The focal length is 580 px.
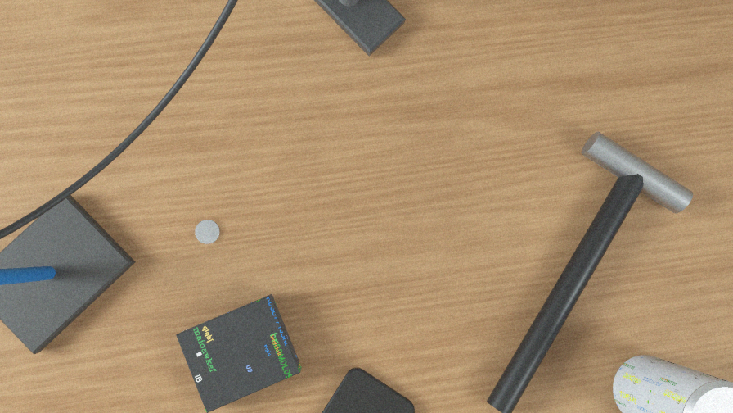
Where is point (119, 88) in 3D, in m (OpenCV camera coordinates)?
(-0.241, -0.116, 0.569)

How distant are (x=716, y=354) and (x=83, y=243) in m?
0.63

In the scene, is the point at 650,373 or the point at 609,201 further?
the point at 609,201

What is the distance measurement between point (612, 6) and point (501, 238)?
10.64 inches

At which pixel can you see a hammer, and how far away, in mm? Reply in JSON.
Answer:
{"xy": [586, 257], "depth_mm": 558}

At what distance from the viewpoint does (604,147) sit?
566 millimetres

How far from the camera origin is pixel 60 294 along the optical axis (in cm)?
53.7

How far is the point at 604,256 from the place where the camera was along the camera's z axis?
0.58 m

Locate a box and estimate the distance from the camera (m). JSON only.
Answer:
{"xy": [239, 353], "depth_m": 0.532}

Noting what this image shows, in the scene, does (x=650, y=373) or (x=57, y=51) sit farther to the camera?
(x=57, y=51)

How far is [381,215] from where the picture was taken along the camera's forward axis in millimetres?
575

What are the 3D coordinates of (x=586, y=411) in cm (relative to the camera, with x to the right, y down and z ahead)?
(21.7, 20.2, 57.2)

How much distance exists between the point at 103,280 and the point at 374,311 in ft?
0.84

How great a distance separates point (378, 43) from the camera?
1.880 ft

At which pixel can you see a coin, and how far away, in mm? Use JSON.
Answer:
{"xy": [207, 231], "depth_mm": 561}

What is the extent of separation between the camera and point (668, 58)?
1.983ft

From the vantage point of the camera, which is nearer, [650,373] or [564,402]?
[650,373]

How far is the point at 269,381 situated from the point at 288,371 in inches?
0.75

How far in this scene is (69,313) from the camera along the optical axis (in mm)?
536

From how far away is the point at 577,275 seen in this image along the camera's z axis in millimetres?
556
